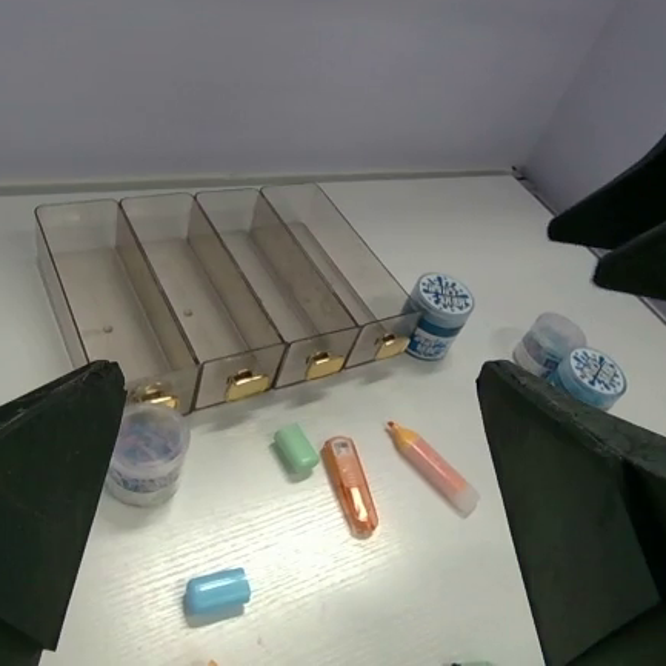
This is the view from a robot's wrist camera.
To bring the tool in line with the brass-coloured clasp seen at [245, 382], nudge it left.
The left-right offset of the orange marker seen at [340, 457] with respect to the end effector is 2.2 cm to the right.
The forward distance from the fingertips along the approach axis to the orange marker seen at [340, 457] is 13.8 cm.
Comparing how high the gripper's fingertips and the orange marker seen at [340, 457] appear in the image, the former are higher.
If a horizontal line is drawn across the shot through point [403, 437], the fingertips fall above it.
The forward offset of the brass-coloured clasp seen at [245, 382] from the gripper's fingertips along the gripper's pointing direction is 18.9 cm.
